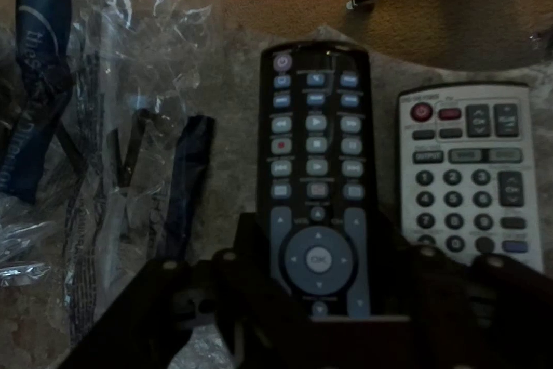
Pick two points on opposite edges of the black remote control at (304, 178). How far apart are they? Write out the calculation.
Real size ≈ 4.4 cm
Opposite edges: (257, 178), (375, 180)
Size in pixels = √((375 - 257)² + (180 - 178)²) = 118 px
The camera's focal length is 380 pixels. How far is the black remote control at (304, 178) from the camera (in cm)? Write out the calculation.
Distance = focal length · real size / size in pixels = 380 · 4.4 / 118 = 14.2 cm
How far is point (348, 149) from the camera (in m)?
0.144
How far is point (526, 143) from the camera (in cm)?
15.2
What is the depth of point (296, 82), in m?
0.152
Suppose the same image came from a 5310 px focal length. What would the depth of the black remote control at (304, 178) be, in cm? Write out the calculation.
Distance = focal length · real size / size in pixels = 5310 · 4.4 / 118 = 198.0 cm
